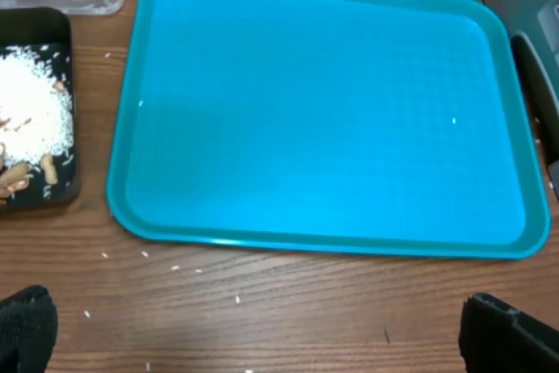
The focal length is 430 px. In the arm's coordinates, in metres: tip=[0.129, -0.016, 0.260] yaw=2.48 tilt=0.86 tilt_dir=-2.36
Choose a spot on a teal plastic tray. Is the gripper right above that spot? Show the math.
Teal plastic tray: pixel (324, 125)
Spot straight below the gripper: (208, 327)
Error right in the picture ≈ 0.103 m
Error up in the picture ≈ 0.188 m
Picture right, in the arm's axes = (cos(yaw), sin(yaw)) = (cos(2.48), sin(2.48)) = (-0.789, 0.614)
Picture up, in the arm's axes = (-sin(yaw), cos(yaw)) = (-0.614, -0.789)
Move = error right * picture right + error up * picture up = 0.103 * (-0.789, 0.614) + 0.188 * (-0.614, -0.789) = (-0.197, -0.085) m
Target = tip + move = (0.129, -0.016) + (-0.197, -0.085) = (-0.068, -0.101) m
Length of the move = sqrt((-0.197)^2 + (-0.085)^2) = 0.215 m
Lined up (within 0.02 m)? 0.215 >= 0.02, so no
